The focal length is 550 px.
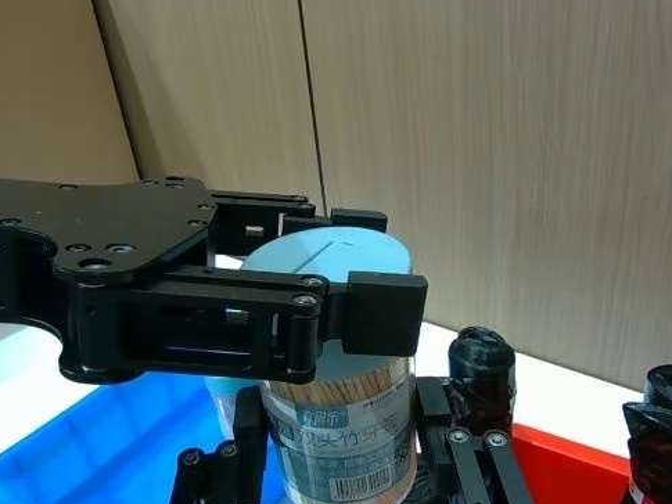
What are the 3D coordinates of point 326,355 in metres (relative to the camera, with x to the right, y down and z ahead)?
(-0.002, 0.024, 0.129)

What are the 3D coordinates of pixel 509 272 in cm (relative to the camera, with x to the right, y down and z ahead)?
(17.1, 2.0, 54.4)

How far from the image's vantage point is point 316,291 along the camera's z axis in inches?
4.32

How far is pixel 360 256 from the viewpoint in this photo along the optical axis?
0.456ft

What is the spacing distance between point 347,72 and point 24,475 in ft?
1.516

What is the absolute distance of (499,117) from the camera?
0.480 m

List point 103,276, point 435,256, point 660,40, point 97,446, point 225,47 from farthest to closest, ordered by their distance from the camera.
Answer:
point 225,47, point 435,256, point 97,446, point 660,40, point 103,276

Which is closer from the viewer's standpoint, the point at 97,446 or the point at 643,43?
the point at 643,43

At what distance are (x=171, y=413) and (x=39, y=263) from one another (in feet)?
1.470

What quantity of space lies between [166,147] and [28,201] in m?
0.713

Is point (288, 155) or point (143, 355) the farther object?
point (288, 155)

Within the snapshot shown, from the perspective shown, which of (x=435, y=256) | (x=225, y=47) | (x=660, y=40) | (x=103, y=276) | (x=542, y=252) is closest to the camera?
(x=103, y=276)

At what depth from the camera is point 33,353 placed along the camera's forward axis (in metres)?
0.660

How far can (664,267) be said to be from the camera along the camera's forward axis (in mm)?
449

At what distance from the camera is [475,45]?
1.528 ft

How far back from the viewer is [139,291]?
0.363 ft

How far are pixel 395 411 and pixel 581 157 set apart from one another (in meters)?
0.382

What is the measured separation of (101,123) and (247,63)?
0.306m

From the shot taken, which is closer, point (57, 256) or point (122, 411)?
point (57, 256)

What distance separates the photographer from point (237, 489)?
0.133 metres

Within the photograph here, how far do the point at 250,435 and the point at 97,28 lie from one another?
806 millimetres

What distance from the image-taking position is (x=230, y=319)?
10.8 centimetres

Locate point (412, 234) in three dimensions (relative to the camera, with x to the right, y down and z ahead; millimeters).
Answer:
(83, -19, 599)
